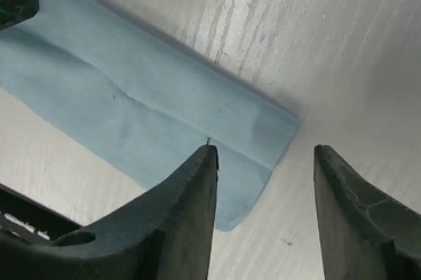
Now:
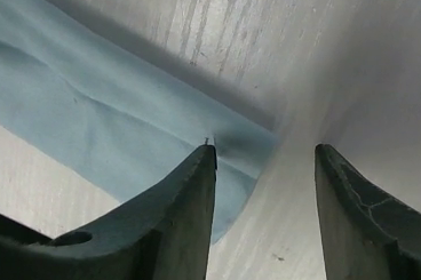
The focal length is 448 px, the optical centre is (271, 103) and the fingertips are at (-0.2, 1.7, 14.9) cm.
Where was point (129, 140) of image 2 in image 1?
[159, 133]
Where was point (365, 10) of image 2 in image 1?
[367, 17]
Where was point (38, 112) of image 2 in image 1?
[79, 107]
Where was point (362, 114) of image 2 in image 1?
[365, 108]
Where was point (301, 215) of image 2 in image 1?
[306, 204]
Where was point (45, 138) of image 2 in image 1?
[82, 131]
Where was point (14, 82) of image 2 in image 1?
[60, 79]
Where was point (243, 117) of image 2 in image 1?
[261, 110]
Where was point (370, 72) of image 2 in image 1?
[371, 70]
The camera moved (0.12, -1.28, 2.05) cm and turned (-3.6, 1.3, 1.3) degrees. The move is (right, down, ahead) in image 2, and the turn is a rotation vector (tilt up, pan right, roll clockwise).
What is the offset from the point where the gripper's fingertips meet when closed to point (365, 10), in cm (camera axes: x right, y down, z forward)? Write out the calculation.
In image 1: (367, 17)
Lens distortion: small
With the camera's turn undone = (367, 17) rotated by (3.6, -1.3, -1.3) degrees = (355, -14)
Shift in y = -14 − 10 = -24 px
Pixels from centre = -14 − 103 = -117 px
Depth = (focal length × move down − pixels from centre × move ahead) ÷ shift = (448 × (-1.28) − (-117) × 2.05) ÷ (-24) = (-573.44 − (-239.85)) ÷ (-24) = -333.59 ÷ (-24) = 13.9 cm
Right of the camera = (x − centre x) × depth ÷ focal length = (365 − 271) × 13.9 ÷ 448 = 2.9 cm
Down from the camera = (y − centre y) × depth ÷ focal length = (10 − 103) × 13.9 ÷ 448 = -2.9 cm
Offset = (right, down, depth) − fingertips = (2.9, -2.9, 13.9) − (-0.2, 1.7, 14.9) = (3.1, -4.6, -1.0) cm
Between the fingers? no
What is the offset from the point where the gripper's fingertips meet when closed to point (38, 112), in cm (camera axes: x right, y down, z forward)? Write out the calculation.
In image 1: (79, 107)
Lens distortion: small
With the camera's turn undone = (79, 107) rotated by (3.6, -1.3, -1.3) degrees = (66, 83)
Shift in y = 83 − 112 = -29 px
Pixels from centre = 83 − 103 = -20 px
Depth = (focal length × move down − pixels from centre × move ahead) ÷ shift = (448 × (-1.28) − (-20) × 2.05) ÷ (-29) = (-573.44 − (-41)) ÷ (-29) = -532.44 ÷ (-29) = 18.4 cm
Right of the camera = (x − centre x) × depth ÷ focal length = (38 − 271) × 18.4 ÷ 448 = -9.6 cm
Down from the camera = (y − centre y) × depth ÷ focal length = (112 − 103) × 18.4 ÷ 448 = 0.4 cm
Offset = (right, down, depth) − fingertips = (-9.6, 0.4, 18.4) − (-0.2, 1.7, 14.9) = (-9.4, -1.3, 3.5) cm
Between the fingers? no
